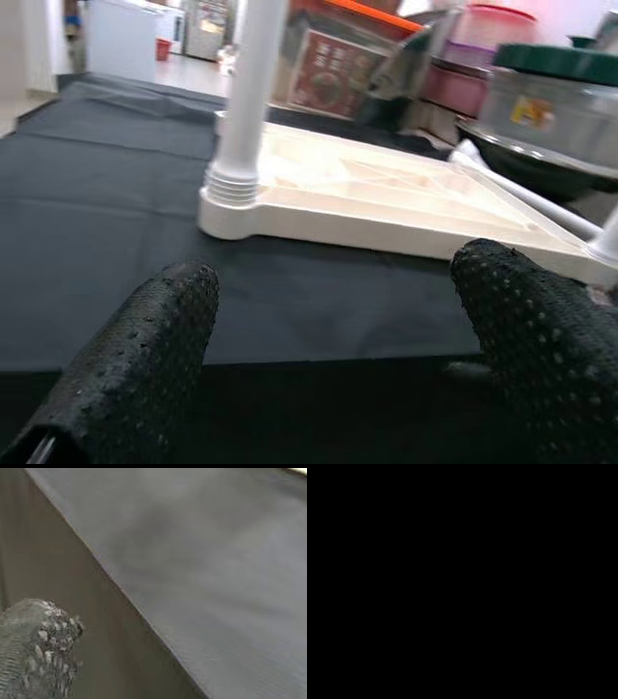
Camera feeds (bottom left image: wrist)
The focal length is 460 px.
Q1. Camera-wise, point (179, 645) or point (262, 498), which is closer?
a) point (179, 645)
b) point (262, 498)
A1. a) point (179, 645)

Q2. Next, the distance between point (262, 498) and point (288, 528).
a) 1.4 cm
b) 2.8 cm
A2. b) 2.8 cm

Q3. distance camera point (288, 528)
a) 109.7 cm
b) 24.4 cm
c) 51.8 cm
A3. b) 24.4 cm

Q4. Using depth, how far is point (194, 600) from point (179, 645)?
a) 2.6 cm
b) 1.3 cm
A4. a) 2.6 cm

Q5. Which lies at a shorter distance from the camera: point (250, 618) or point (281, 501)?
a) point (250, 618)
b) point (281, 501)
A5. a) point (250, 618)

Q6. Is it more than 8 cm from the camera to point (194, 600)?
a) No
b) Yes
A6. b) Yes

